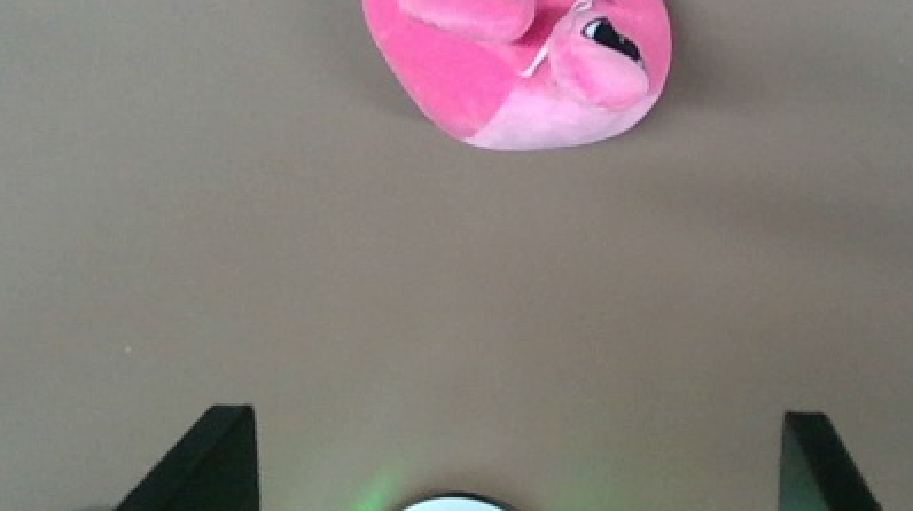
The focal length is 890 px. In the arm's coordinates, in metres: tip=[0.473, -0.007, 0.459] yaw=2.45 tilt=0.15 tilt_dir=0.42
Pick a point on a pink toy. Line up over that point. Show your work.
Pink toy: at (514, 19)
Where the gripper would land: (595, 113)
Error right in the picture ≈ -0.034 m
Error up in the picture ≈ 0.057 m
Picture right, in the arm's axes = (cos(yaw), sin(yaw)) = (cos(2.45), sin(2.45)) = (-0.770, 0.638)
Picture up, in the arm's axes = (-sin(yaw), cos(yaw)) = (-0.638, -0.770)
Move = error right × picture right + error up × picture up = -0.034 × (-0.770, 0.638) + 0.057 × (-0.638, -0.770) = (-0.010, -0.066) m
Goal = tip + move = (0.473, -0.007) + (-0.010, -0.066) = (0.463, -0.073) m
Length of the move = √((-0.010)² + (-0.066)²) = 0.067 m
Lined up before the move (within 0.02 m)? 0.067 ≥ 0.02, so no
